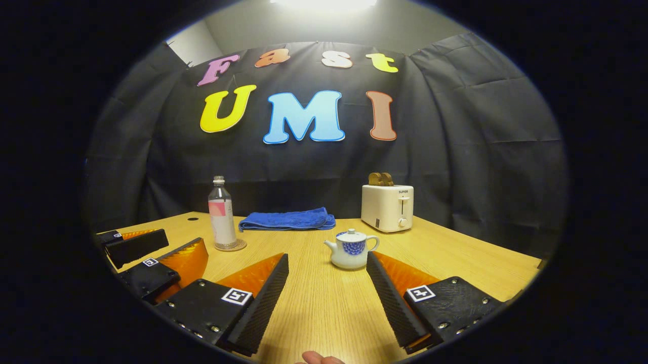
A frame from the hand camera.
When you look at this picture and think about how far things are from the camera, which would you say is nearer, the spot at pixel (x=412, y=135) or the white-and-blue teapot at (x=350, y=250)?
Answer:
the white-and-blue teapot at (x=350, y=250)
What depth would a depth sensor at the camera report for the spot at pixel (x=436, y=118)? (in inches)
Answer:
roughly 24.5 inches
Length of the straight line joining the spot at pixel (x=254, y=124) and the white-and-blue teapot at (x=350, y=250)? (in inches)
Answer:
roughly 27.5 inches
Tell me how far into the scene the spot at pixel (x=370, y=127) sits, measured from the camera. (in inches)
Answer:
roughly 27.3 inches
From where the camera stands, is the spot at pixel (x=269, y=298) or the spot at pixel (x=254, y=124) closer?
Answer:
the spot at pixel (x=269, y=298)
how far is it the spot at pixel (x=259, y=199) to the spot at pixel (x=411, y=287)
(in inches)
Answer:
roughly 27.2 inches
whether the spot at pixel (x=259, y=199) is farther from the viewer than the spot at pixel (x=411, y=287)
Reply YES or NO.
Answer:
YES
Please compute the straight-line distance between the spot at pixel (x=436, y=118) and the spot at pixel (x=269, y=298). (in inches)
Answer:
roughly 37.5 inches
